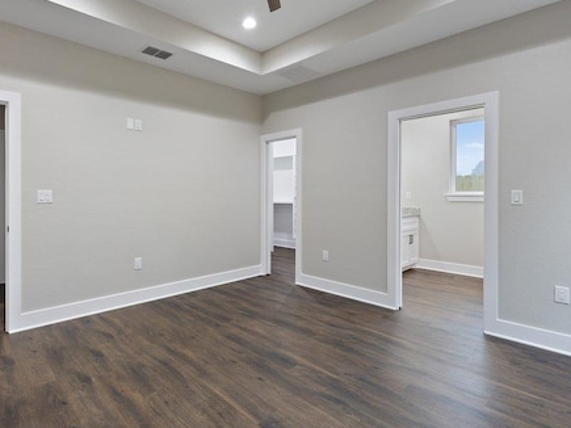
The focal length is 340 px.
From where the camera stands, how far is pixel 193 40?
3453 mm

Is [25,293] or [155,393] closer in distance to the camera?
[155,393]

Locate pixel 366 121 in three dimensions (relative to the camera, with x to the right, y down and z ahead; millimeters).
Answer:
(909, -1093, 4086)

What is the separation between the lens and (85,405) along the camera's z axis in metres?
1.93

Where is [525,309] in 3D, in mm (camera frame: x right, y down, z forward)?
(1966, 782, 3223)

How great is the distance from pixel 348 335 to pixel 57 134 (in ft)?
10.9

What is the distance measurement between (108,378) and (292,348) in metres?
1.40

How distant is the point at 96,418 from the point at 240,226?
10.7ft

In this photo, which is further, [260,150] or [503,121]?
[260,150]

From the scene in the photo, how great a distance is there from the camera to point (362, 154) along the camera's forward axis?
414 centimetres

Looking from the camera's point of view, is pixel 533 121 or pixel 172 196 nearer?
pixel 533 121

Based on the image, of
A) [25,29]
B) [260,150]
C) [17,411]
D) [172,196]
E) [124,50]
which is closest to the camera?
[17,411]

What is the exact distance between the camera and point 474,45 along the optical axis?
10.9 ft

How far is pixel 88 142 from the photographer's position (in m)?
3.23

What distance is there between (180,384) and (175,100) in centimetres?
317

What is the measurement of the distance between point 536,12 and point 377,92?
1410 millimetres

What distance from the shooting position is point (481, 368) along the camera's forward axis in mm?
2723

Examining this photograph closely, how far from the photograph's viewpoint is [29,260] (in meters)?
2.86

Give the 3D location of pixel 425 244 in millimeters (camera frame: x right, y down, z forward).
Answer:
(2267, 488, 6100)

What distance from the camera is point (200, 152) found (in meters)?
4.33

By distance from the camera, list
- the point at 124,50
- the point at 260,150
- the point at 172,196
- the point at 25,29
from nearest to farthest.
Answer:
the point at 25,29, the point at 124,50, the point at 172,196, the point at 260,150

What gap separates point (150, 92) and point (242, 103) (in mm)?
1493

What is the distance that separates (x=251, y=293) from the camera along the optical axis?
4.31 meters
